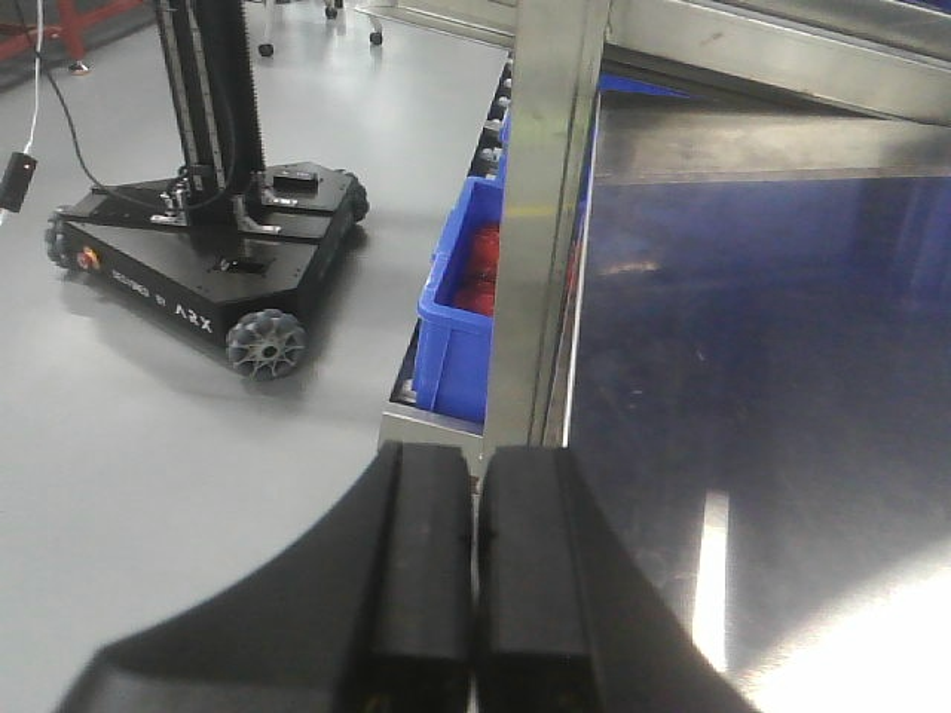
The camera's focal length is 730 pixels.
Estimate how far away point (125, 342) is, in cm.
164.9
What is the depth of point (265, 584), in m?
0.07
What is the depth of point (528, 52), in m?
0.52
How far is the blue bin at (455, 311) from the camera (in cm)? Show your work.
Actual size: about 27.8 cm
Edge pixels: (447, 415), (466, 181)
Size in the image = sqrt((466 - 447)^2 + (415 - 181)^2) = 235 px
Depth = focal length * actual size / size in the image = 730 * 27.8 / 235 = 86.4 cm
